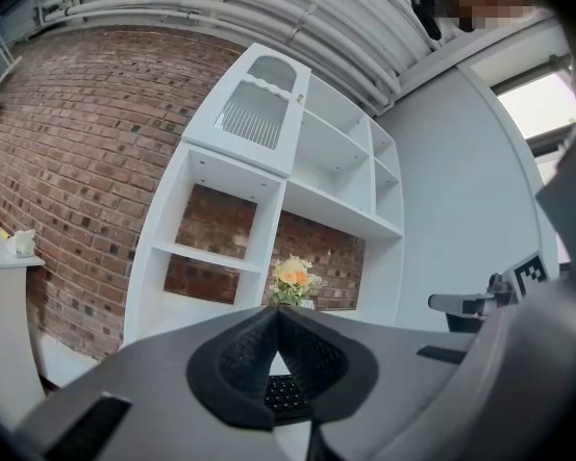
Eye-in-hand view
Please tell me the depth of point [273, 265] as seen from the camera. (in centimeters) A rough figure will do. 70 cm
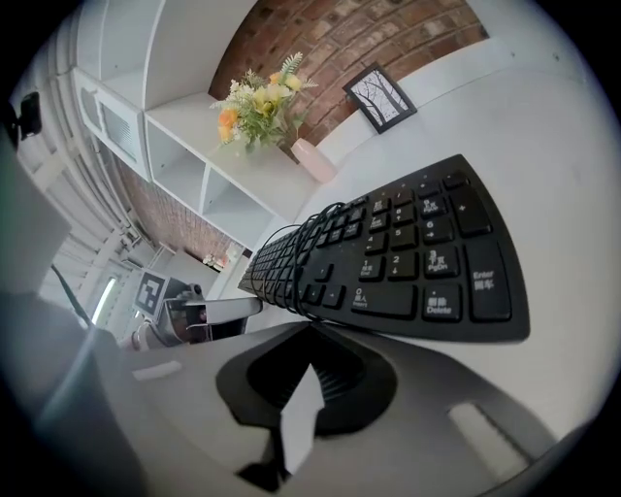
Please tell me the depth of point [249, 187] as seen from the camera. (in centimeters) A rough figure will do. 31 cm
